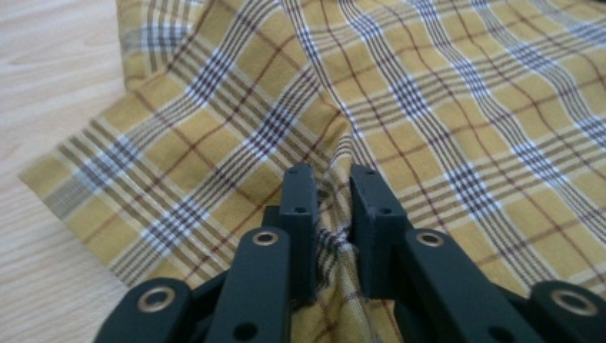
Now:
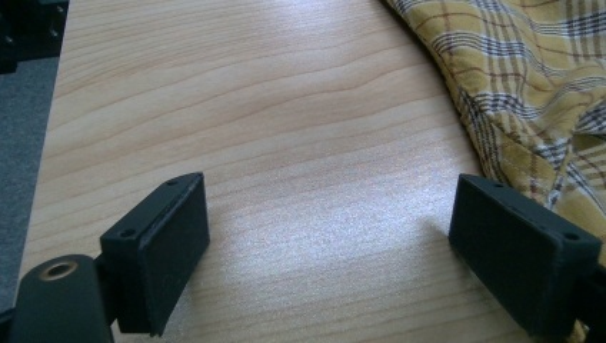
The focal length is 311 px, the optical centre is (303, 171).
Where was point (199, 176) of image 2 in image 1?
on the gripper
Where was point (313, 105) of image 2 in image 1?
out of view
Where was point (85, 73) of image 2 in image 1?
out of view
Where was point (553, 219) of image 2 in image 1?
on the gripper
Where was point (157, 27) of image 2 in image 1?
out of view
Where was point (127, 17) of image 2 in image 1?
out of view
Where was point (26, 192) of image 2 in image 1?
out of view
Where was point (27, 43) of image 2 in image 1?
out of view
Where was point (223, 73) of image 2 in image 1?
out of view
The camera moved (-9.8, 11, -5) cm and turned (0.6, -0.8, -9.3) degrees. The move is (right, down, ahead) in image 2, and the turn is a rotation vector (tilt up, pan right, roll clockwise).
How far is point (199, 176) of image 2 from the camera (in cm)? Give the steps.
Match in image 1: it moves with the camera, so can't triangulate
Depth by eye ~ 8.6 cm
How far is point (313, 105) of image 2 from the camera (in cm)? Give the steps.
Match in image 1: out of view, so can't triangulate
Depth by eye ~ 12.9 cm
